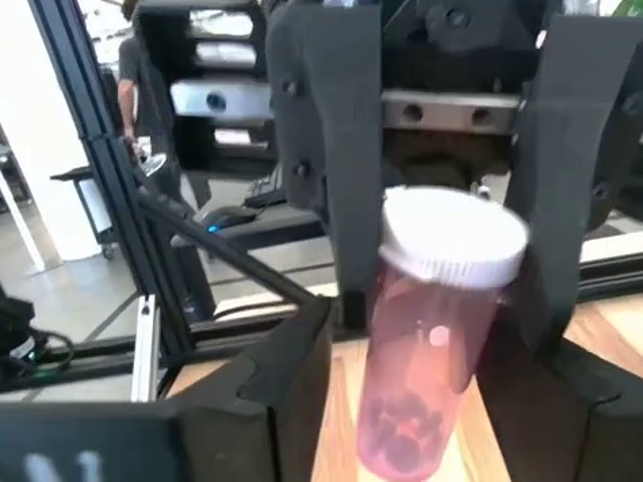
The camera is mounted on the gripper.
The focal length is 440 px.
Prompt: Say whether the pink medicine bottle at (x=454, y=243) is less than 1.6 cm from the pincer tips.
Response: No.

